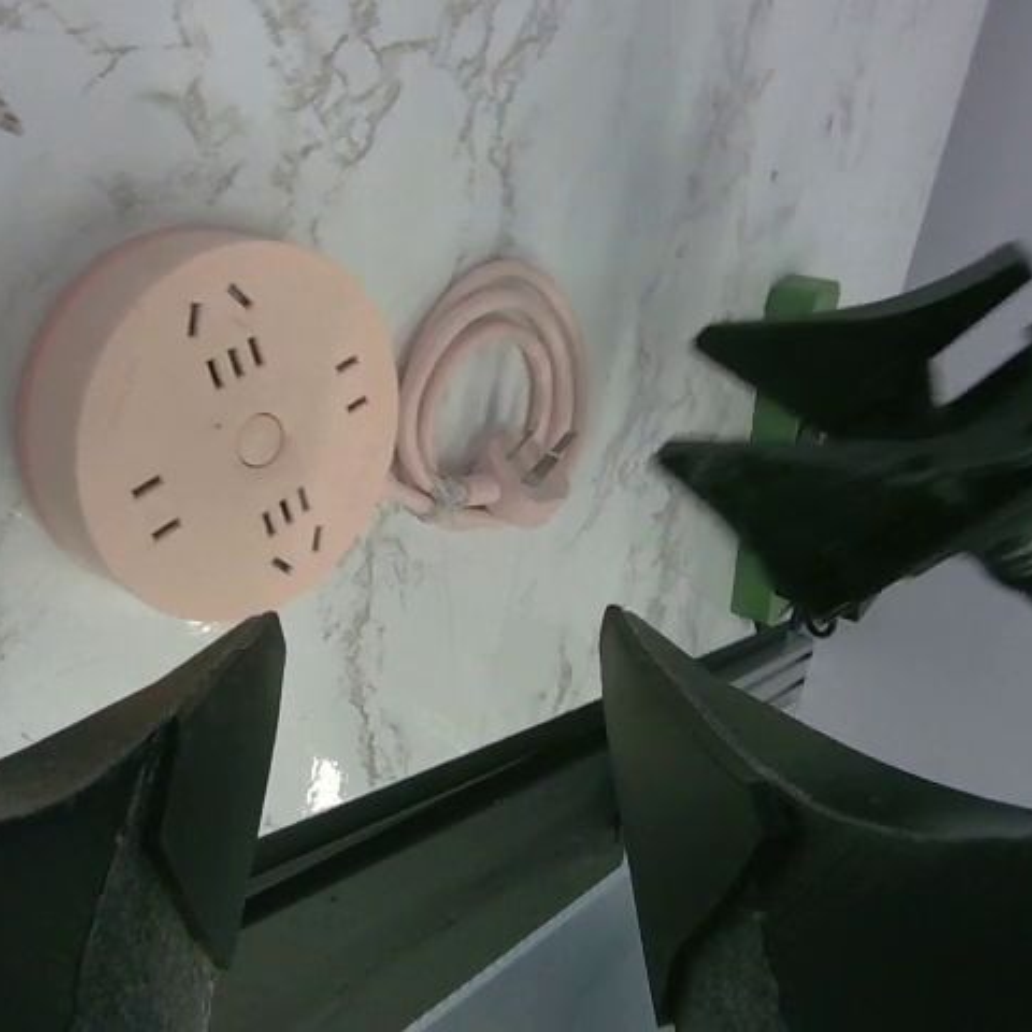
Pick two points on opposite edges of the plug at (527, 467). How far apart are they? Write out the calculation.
Real size ≈ 3.5 cm
Opposite edges: (525, 437), (533, 525)
Apparent size = sqrt((533 - 525)^2 + (525 - 437)^2) = 88 px
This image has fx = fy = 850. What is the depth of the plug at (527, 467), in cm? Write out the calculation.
Distance from the camera = focal length * real size / apparent size = 850 * 3.5 / 88 = 33.8 cm
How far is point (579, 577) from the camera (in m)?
0.435
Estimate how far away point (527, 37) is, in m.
0.291
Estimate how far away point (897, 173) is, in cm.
63.6
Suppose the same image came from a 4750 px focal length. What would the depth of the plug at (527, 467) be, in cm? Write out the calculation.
Distance from the camera = focal length * real size / apparent size = 4750 * 3.5 / 88 = 188.9 cm
